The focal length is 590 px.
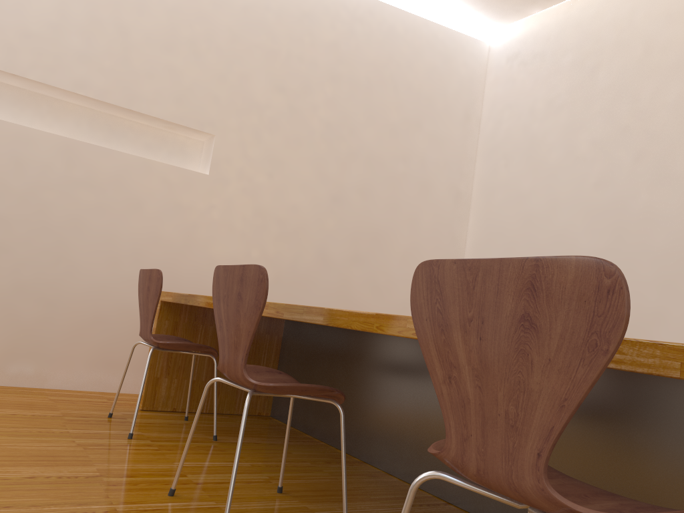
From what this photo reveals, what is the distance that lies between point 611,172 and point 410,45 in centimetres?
181

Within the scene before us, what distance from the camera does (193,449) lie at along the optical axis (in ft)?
7.68

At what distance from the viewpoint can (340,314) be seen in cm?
157

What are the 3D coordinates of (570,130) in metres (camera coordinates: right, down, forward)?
(1.62, -0.89, 4.20)

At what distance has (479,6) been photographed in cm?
473

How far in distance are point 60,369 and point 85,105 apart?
155cm

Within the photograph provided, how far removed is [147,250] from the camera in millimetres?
3528

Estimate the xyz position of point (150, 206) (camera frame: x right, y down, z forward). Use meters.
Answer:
(-1.14, -0.30, 3.54)

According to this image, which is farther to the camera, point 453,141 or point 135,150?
point 453,141

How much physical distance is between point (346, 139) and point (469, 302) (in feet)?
11.7

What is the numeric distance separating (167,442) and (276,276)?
1.71m

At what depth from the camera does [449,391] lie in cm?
89

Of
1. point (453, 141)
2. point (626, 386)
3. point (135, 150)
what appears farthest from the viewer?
point (453, 141)

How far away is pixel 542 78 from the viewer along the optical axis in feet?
14.8

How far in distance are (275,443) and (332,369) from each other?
1.47 feet

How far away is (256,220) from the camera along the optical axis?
3901 millimetres

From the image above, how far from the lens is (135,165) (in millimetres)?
3499

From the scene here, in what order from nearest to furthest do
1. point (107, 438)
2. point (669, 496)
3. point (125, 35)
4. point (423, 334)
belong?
1. point (423, 334)
2. point (669, 496)
3. point (107, 438)
4. point (125, 35)

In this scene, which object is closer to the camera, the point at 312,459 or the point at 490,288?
the point at 490,288

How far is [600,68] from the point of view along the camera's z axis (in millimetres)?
4083

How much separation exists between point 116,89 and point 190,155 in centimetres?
63

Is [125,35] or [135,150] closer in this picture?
[125,35]

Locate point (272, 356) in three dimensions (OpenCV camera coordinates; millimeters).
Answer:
(-394, 569, 3377)
